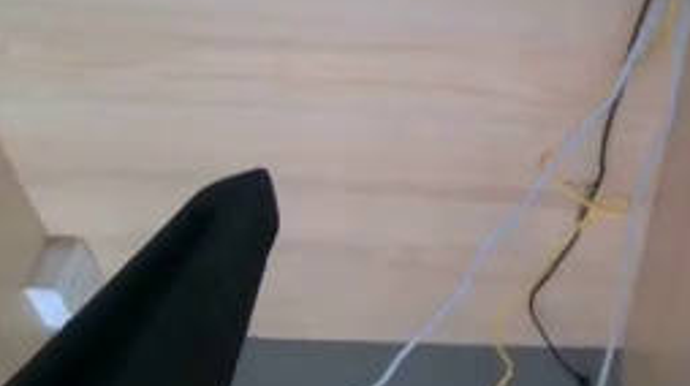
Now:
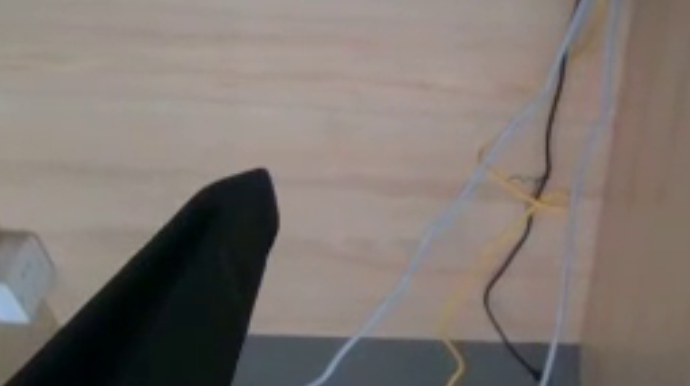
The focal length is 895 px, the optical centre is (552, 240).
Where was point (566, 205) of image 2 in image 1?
[627, 210]
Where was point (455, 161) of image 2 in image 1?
[510, 167]
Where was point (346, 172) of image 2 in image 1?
[400, 178]
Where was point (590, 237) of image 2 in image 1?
[640, 243]
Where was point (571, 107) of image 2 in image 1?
[631, 114]
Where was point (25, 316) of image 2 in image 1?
hidden
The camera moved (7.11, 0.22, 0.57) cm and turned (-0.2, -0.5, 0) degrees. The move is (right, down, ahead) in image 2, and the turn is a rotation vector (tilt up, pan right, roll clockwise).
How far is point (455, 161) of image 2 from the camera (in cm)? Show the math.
Same point in image 1: (510, 167)
Lens distortion: small
With the camera's turn undone = (510, 167) rotated by (0.2, 0.5, 0) degrees = (518, 164)
Parallax in x = 518 − 455 = 63 px
Pixels from centre = 518 − 552 = -34 px
Depth = (focal length × move right − pixels from centre × move ahead) ÷ parallax = (895 × 7.11 − (-34) × 0.57) ÷ 63 = (6363.45 − (-19.38)) ÷ 63 = 6382.83 ÷ 63 = 101.3 cm
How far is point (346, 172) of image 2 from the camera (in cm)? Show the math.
Same point in image 1: (400, 178)
Lens distortion: small
With the camera's turn undone = (400, 178) rotated by (0.2, 0.5, 0) degrees = (408, 175)
Parallax in x = 408 − 346 = 62 px
Pixels from centre = 408 − 552 = -144 px
Depth = (focal length × move right − pixels from centre × move ahead) ÷ parallax = (895 × 7.11 − (-144) × 0.57) ÷ 62 = (6363.45 − (-82.08)) ÷ 62 = 6445.53 ÷ 62 = 104.0 cm
